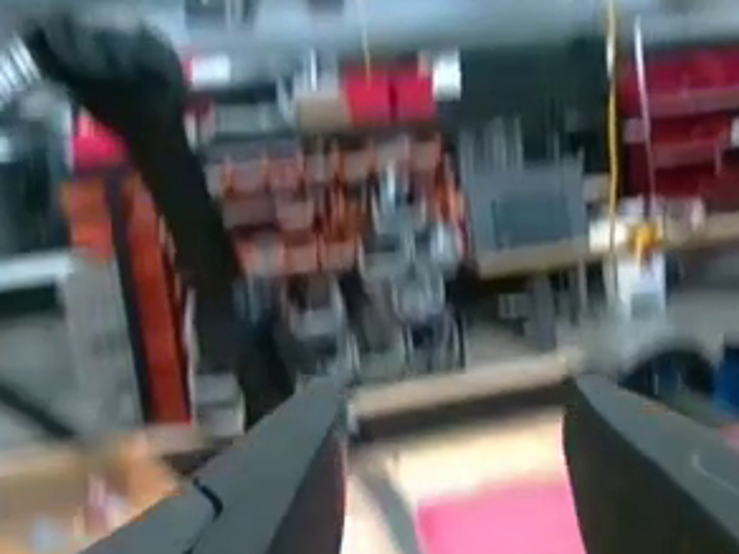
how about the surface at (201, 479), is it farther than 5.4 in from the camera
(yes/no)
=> no
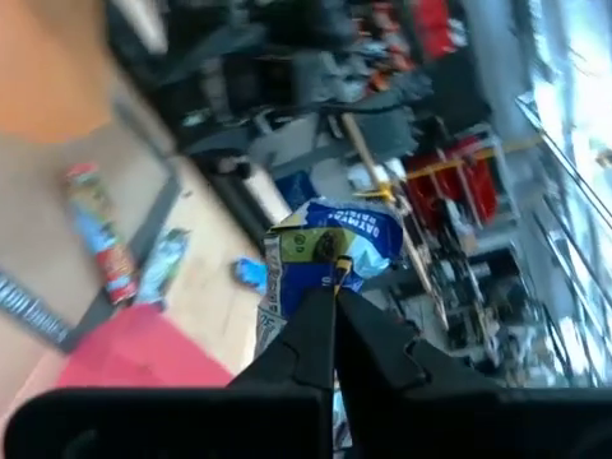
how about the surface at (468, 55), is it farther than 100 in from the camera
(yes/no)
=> yes
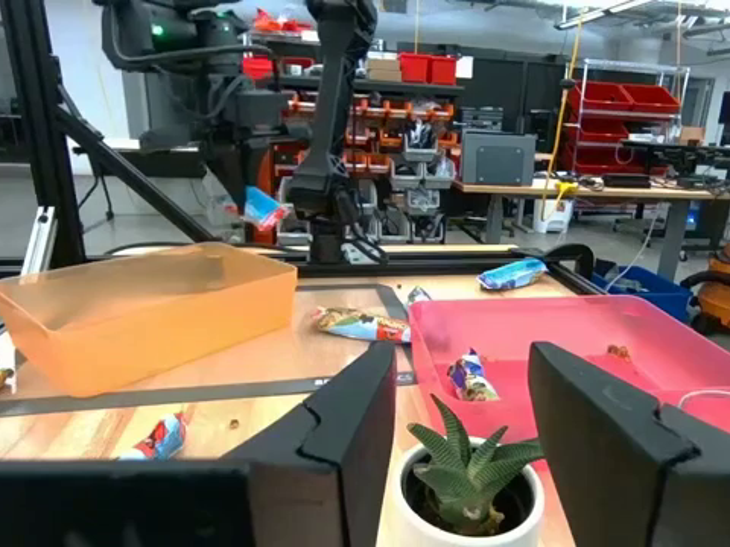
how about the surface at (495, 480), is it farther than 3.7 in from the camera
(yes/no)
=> yes
